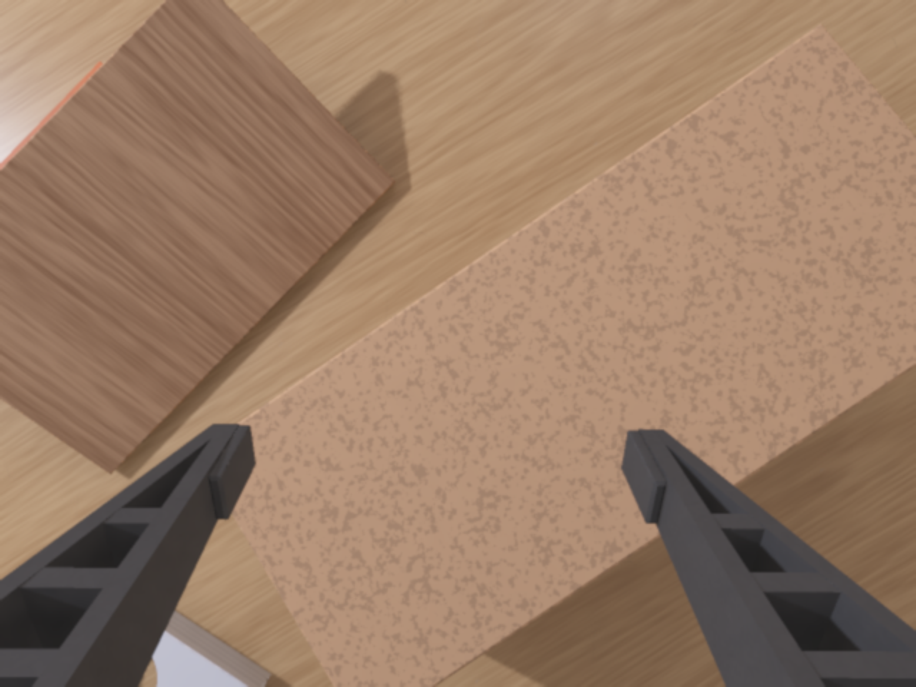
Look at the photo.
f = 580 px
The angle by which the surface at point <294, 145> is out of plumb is 65 degrees.
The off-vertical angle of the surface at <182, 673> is 90 degrees.
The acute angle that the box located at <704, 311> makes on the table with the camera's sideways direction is 34 degrees.
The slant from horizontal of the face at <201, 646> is 89 degrees.
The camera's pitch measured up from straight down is 7 degrees.
